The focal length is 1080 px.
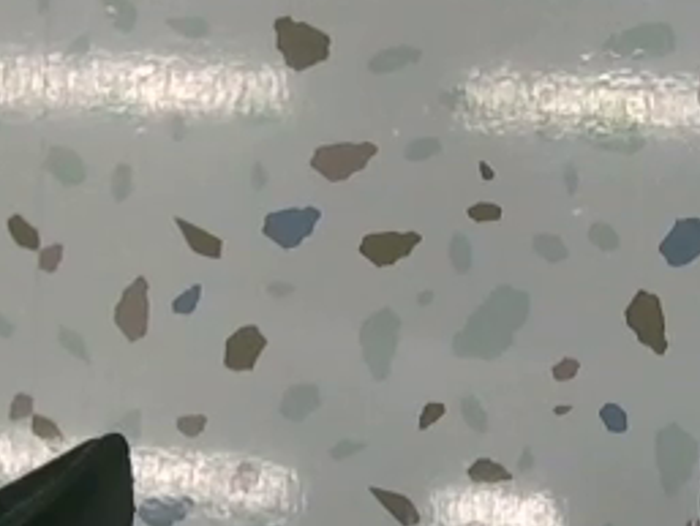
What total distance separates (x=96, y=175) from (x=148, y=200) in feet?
0.064

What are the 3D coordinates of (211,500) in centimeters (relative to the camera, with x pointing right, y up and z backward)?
(-4.5, -7.7, -34.9)

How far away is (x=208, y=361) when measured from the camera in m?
0.349

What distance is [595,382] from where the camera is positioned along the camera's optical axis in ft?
1.050

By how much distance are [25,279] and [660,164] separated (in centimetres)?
20.8

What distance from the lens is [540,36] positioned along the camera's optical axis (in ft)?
1.062

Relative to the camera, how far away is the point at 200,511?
0.350 m

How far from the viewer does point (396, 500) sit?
335 mm

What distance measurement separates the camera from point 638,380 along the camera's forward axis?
31.7 cm

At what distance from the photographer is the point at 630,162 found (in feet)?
1.042

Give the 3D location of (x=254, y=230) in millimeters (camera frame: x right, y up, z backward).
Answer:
(-30, 10, -345)

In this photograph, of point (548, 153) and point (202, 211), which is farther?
point (202, 211)

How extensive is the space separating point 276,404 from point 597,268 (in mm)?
110

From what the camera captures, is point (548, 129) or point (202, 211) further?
point (202, 211)

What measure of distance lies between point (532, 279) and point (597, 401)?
1.66 inches

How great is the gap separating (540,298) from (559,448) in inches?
1.82

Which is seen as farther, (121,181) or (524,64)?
(121,181)

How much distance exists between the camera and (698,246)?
313 mm

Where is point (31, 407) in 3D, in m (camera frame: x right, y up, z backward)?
(-0.106, -0.049, -0.364)

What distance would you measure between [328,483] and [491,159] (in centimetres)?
11.4

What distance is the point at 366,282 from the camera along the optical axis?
33.7cm
